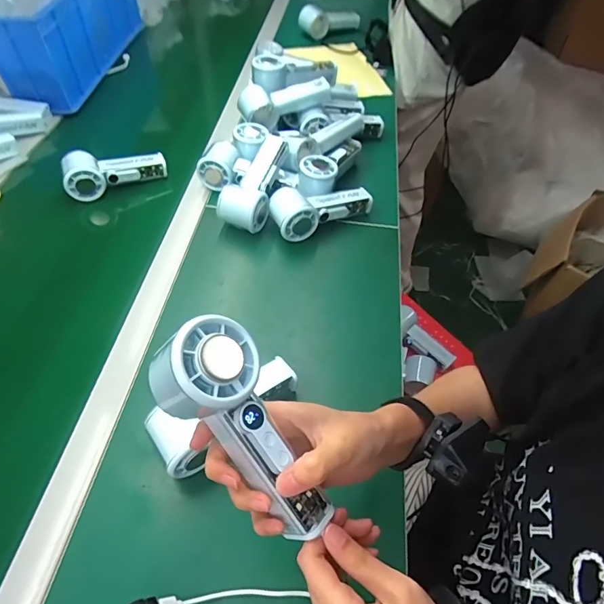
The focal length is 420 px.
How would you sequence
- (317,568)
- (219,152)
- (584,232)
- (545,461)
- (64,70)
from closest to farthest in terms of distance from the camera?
(317,568)
(545,461)
(219,152)
(64,70)
(584,232)

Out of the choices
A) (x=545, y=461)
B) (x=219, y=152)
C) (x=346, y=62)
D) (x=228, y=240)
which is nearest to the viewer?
(x=545, y=461)

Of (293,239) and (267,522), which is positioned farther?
(293,239)

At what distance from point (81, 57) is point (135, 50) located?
1.045 ft

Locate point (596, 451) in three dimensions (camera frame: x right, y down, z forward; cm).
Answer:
(17.3, 8.8, 25.1)

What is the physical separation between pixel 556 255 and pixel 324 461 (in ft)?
4.997

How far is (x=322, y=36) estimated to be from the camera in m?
1.230

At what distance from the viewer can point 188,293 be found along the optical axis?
1.781 feet

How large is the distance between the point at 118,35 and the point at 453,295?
4.260 feet

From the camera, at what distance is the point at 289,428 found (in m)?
0.288

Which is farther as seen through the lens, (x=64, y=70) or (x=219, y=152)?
(x=64, y=70)

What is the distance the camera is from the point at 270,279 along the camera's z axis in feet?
1.889

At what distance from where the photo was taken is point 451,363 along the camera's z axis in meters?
0.809

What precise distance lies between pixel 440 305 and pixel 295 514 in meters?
1.424

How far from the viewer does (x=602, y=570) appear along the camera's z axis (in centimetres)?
23.2

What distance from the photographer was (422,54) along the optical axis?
0.910m

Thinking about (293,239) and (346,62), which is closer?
(293,239)

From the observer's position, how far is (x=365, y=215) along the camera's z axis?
663mm

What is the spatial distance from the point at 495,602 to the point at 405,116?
976 mm

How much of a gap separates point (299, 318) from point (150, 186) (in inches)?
14.86

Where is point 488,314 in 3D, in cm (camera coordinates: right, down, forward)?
(65.5, 4.4, 150.4)

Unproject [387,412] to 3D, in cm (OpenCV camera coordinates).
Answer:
(6.7, 8.8, 33.3)

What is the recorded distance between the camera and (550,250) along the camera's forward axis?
1.500 meters
